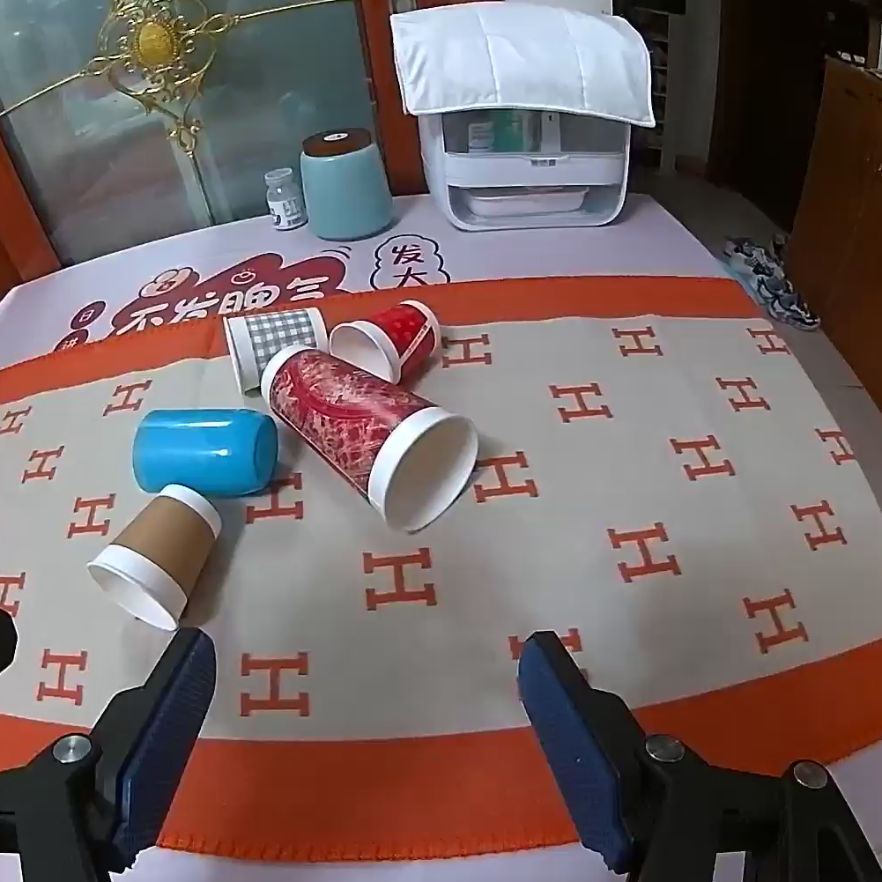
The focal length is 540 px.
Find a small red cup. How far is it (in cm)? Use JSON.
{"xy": [389, 344], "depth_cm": 44.8}
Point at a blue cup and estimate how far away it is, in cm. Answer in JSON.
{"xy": [212, 452], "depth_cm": 41.1}
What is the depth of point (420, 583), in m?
0.383
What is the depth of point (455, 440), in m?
0.386
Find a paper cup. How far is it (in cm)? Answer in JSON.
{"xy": [403, 452], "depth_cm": 34.1}
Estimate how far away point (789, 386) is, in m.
0.437
